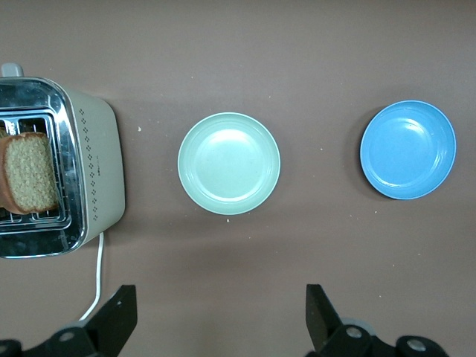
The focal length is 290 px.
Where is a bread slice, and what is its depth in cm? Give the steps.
Location: (27, 174)
Edge pixels: (29, 132), (29, 213)
Size in the image = 213 - 132 = 81 px
True size ~ 10.5 cm
Distance = focal length * true size / size in the image = 290 * 10.5 / 81 = 37.6 cm
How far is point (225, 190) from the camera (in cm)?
58.2
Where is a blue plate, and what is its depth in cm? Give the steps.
Location: (409, 140)
Edge pixels: (408, 100), (408, 198)
Size in the image = 198 - 100 = 98 px
True size ~ 19.8 cm
Distance = focal length * true size / size in the image = 290 * 19.8 / 98 = 58.6 cm
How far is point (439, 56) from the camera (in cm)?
57.6
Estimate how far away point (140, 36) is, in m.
0.545
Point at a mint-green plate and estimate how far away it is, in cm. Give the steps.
Location: (228, 154)
Edge pixels: (178, 163), (280, 163)
Size in the image = 280 - 178 = 102 px
True size ~ 19.8 cm
Distance = focal length * true size / size in the image = 290 * 19.8 / 102 = 56.3 cm
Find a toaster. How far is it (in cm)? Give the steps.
Location: (76, 120)
Edge pixels: (62, 86), (62, 253)
Size in the image = 253 - 86 = 167 px
True size ~ 23.4 cm
Distance = focal length * true size / size in the image = 290 * 23.4 / 167 = 40.6 cm
